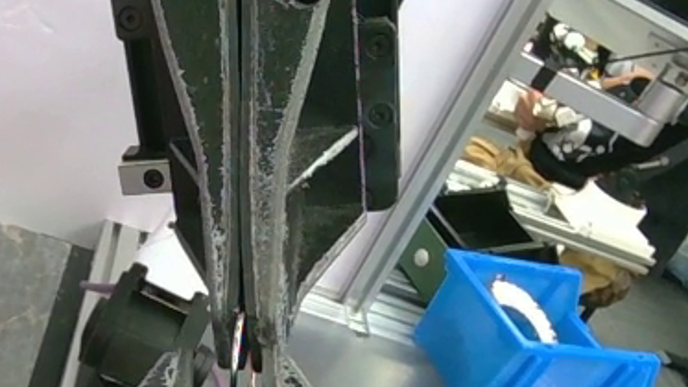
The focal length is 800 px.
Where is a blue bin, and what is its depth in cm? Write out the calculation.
Location: (567, 382)
Edges: (419, 324), (659, 363)
Apparent size = √((659 - 419)² + (363 - 324)²) = 243 px
Real size ≈ 24.9 cm
Depth = focal length × real size / apparent size = 800 × 24.9 / 243 = 82.0 cm
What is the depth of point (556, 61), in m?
0.880
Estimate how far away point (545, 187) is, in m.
1.465
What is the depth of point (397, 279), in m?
1.012
